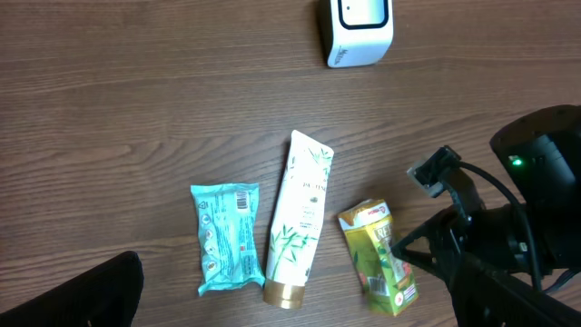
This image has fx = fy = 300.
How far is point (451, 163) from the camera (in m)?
0.298
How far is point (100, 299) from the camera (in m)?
0.077
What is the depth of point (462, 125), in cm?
47.0
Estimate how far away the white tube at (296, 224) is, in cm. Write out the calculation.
Physical size ≈ 20.8 cm
Endpoints: (279, 306), (315, 141)
Apparent size = √((315 − 279)² + (306 − 141)²) = 169 px
Depth = focal length × physical size ÷ apparent size = 300 × 20.8 ÷ 169 = 36.9 cm
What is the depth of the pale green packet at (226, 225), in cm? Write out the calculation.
Physical size ≈ 12.7 cm
Endpoints: (224, 184), (231, 289)
Apparent size = √((231 − 224)² + (289 − 184)²) = 105 px
Depth = focal length × physical size ÷ apparent size = 300 × 12.7 ÷ 105 = 36.3 cm
